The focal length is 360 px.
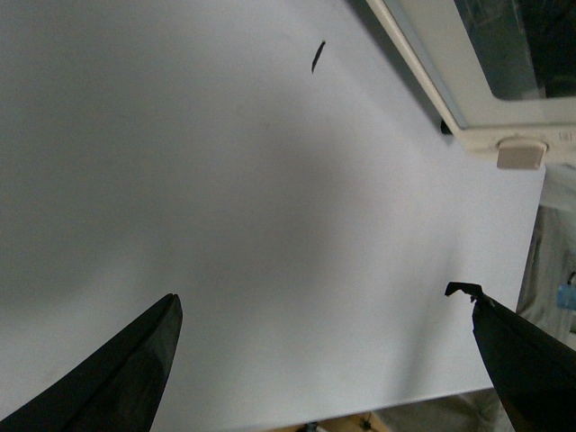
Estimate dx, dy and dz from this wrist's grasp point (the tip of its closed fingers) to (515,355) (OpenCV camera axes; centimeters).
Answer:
(4.4, 0.9, -2.0)

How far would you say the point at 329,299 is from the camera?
0.251m

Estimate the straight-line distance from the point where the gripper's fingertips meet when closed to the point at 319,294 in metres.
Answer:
0.143

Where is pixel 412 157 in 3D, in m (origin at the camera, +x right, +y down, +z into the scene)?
(0.109, -0.056, 0.312)

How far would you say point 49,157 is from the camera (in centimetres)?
12.3

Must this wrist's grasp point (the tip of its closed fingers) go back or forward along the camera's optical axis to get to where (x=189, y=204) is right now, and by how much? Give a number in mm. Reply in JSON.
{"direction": "forward", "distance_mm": 61}

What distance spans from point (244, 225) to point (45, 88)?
10.1 cm

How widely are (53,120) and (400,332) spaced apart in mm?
318

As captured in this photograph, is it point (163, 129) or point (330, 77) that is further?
point (330, 77)

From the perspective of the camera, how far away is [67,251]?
129mm

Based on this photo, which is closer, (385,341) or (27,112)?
(27,112)

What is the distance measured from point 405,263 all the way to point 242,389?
0.192 metres

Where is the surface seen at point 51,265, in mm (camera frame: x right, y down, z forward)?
(-84, 16, 127)

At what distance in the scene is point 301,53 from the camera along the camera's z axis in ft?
0.662

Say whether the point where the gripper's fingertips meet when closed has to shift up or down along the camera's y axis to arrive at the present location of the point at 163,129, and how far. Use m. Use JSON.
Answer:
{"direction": "up", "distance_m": 0.060}

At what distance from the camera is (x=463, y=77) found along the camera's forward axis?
23.7cm

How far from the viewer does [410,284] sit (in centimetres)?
34.1

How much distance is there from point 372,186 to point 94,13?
0.202 m

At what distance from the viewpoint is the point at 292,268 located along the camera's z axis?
0.718 feet

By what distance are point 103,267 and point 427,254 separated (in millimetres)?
306

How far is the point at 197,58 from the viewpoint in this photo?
0.517 ft

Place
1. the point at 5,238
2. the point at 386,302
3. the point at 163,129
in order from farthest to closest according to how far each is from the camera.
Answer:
the point at 386,302 → the point at 163,129 → the point at 5,238

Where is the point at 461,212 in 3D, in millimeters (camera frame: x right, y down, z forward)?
(199, -10, 411)

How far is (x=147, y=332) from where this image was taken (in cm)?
8.1

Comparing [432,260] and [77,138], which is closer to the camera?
[77,138]

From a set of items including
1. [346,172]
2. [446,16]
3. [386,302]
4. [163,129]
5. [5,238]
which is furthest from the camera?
[386,302]

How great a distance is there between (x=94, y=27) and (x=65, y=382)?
121 millimetres
